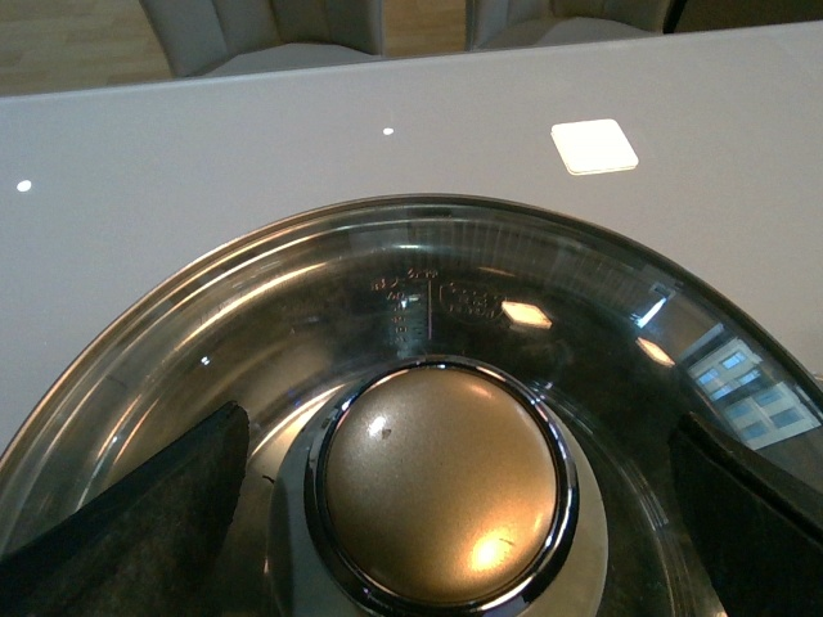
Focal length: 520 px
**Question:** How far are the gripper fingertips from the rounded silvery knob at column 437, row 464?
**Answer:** 1.8 cm

